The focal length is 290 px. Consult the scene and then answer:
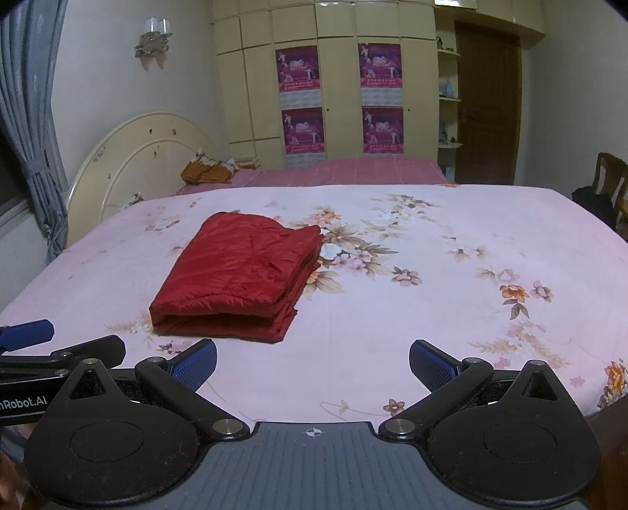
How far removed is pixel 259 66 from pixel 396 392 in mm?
2841

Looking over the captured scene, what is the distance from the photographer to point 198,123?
2.045 meters

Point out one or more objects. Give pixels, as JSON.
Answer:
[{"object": "grey curtain", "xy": [31, 130]}]

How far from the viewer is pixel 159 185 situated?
1.653m

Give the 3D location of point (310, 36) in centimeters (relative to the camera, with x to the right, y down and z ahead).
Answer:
(-6.2, -206.6, 203.6)

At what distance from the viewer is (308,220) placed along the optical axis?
2.452ft

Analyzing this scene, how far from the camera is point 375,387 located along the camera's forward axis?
33.7 cm

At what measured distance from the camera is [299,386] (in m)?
0.349

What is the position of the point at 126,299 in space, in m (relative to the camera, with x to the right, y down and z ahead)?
(-0.397, 0.062, 0.523)

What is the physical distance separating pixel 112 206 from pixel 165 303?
1.280 metres

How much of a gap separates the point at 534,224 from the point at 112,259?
3.846 ft

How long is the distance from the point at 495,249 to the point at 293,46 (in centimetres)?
256.3

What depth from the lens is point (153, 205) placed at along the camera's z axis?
1.002 m

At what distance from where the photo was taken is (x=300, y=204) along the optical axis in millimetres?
844

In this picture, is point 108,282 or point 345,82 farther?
point 345,82

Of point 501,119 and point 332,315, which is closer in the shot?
point 332,315

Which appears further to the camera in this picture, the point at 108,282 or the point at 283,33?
the point at 283,33

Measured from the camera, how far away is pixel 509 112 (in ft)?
8.111
